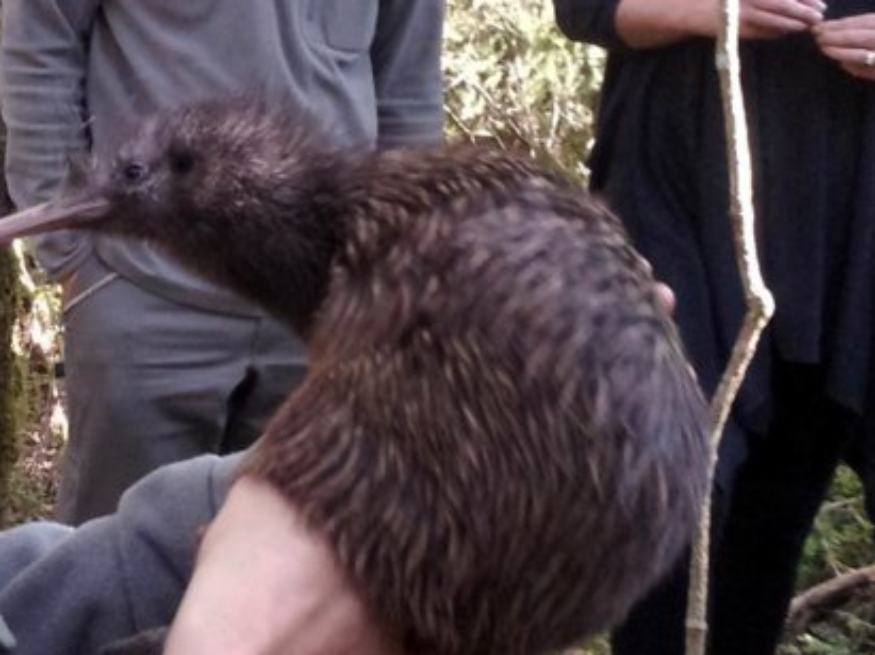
- depth order the wooden stick located at (x=831, y=594) vs the gray trousers located at (x=160, y=388) - farther: The wooden stick
- the black pant located at (x=735, y=594) depth estimate: 12 ft
